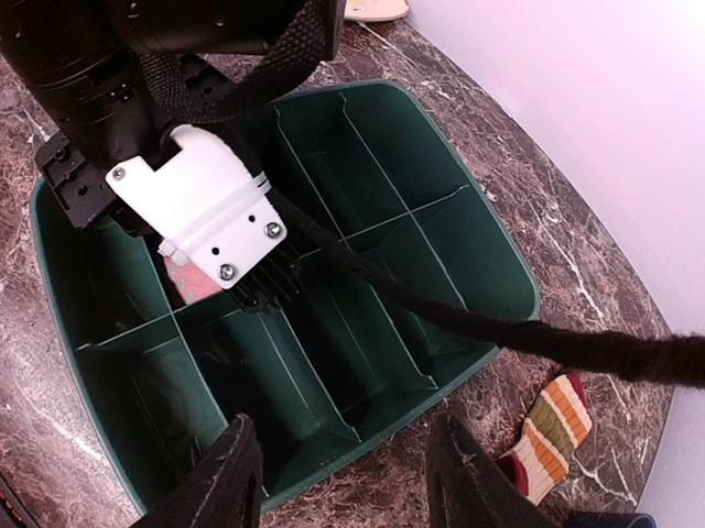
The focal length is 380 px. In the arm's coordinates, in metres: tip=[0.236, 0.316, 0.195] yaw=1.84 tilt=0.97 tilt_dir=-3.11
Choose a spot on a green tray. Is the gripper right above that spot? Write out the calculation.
Green tray: at (332, 373)
Where the gripper would land: (262, 447)
Gap right in the image ≈ 0.049 m
Gap up in the image ≈ 0.059 m
Image right, in the arm's axes = (cos(yaw), sin(yaw)) = (cos(1.84), sin(1.84)) = (-0.266, 0.964)
Image up, in the arm's axes = (-sin(yaw), cos(yaw)) = (-0.964, -0.266)
Move = gap right · image right + gap up · image up = 0.049 · (-0.266, 0.964) + 0.059 · (-0.964, -0.266) = (-0.070, 0.032) m
Target = tip + move = (0.236, 0.316) + (-0.070, 0.032) = (0.166, 0.348) m
Distance to move = √((-0.070)² + 0.032²) = 0.077 m
Lined up (within 0.02 m)? 0.077 ≥ 0.02, so no
